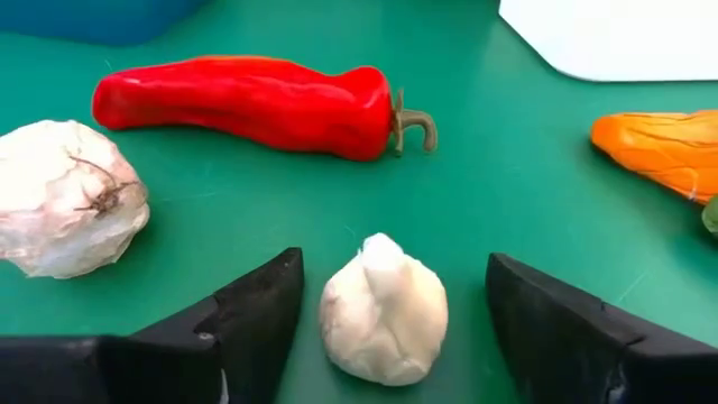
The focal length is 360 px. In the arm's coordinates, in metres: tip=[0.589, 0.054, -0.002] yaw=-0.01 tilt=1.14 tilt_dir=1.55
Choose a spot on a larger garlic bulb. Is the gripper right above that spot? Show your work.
Larger garlic bulb: at (62, 199)
Where the gripper would land: (394, 274)
Error right in the image ≈ -0.085 m
Error up in the image ≈ -0.001 m
Image right, in the arm's axes = (cos(yaw), sin(yaw)) = (cos(-0.01), sin(-0.01)) = (1.000, -0.010)
Image up, in the arm's axes = (-sin(yaw), cos(yaw)) = (0.010, 1.000)
Move = error right × image right + error up × image up = -0.085 × (1.000, -0.010) + (-0.001) × (0.010, 1.000) = (-0.085, 0.000) m
Goal = tip + move = (0.589, 0.054) + (-0.085, 0.000) = (0.504, 0.054) m
Length of the move = √((-0.085)² + 0.000²) = 0.085 m
Lined up (within 0.02 m)? 0.085 ≥ 0.02, so no
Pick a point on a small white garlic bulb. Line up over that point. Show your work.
Small white garlic bulb: at (383, 311)
Where the gripper would land: (394, 274)
Error right in the image ≈ -0.006 m
Error up in the image ≈ -0.026 m
Image right, in the arm's axes = (cos(yaw), sin(yaw)) = (cos(-0.01), sin(-0.01)) = (1.000, -0.010)
Image up, in the arm's axes = (-sin(yaw), cos(yaw)) = (0.010, 1.000)
Move = error right × image right + error up × image up = -0.006 × (1.000, -0.010) + (-0.026) × (0.010, 1.000) = (-0.006, -0.026) m
Goal = tip + move = (0.589, 0.054) + (-0.006, -0.026) = (0.583, 0.028) m
Length of the move = √((-0.006)² + (-0.026)²) = 0.027 m
Lined up before moving (within 0.02 m)? 0.027 ≥ 0.02, so no
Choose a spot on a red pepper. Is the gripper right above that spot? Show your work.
Red pepper: at (258, 103)
Where the gripper would land: (394, 274)
Error right in the image ≈ -0.049 m
Error up in the image ≈ 0.055 m
Image right, in the arm's axes = (cos(yaw), sin(yaw)) = (cos(-0.01), sin(-0.01)) = (1.000, -0.010)
Image up, in the arm's axes = (-sin(yaw), cos(yaw)) = (0.010, 1.000)
Move = error right × image right + error up × image up = -0.049 × (1.000, -0.010) + 0.055 × (0.010, 1.000) = (-0.048, 0.055) m
Goal = tip + move = (0.589, 0.054) + (-0.048, 0.055) = (0.541, 0.109) m
Length of the move = √((-0.048)² + 0.055²) = 0.073 m
Lined up (within 0.02 m)? 0.073 ≥ 0.02, so no
